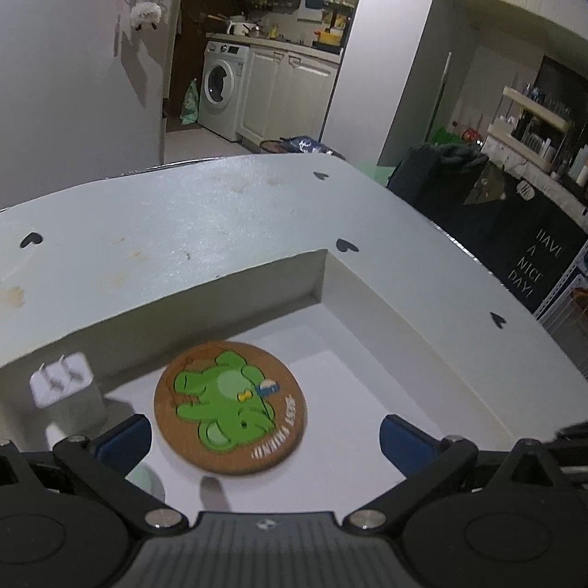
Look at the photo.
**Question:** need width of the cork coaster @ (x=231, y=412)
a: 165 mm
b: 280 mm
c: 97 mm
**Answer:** c

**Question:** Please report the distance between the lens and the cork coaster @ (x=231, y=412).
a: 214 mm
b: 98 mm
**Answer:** a

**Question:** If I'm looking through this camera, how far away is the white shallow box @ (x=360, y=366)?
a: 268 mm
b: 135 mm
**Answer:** a

